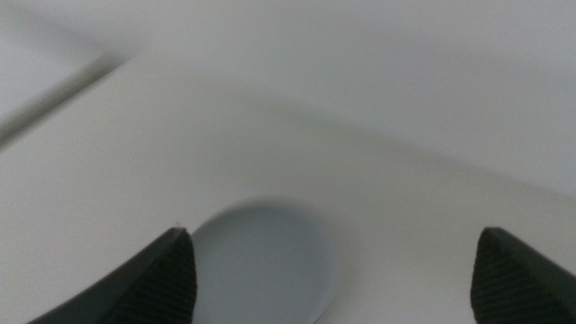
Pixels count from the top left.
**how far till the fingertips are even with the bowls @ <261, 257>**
about 36.2 cm

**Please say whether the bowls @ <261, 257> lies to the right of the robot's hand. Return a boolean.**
false

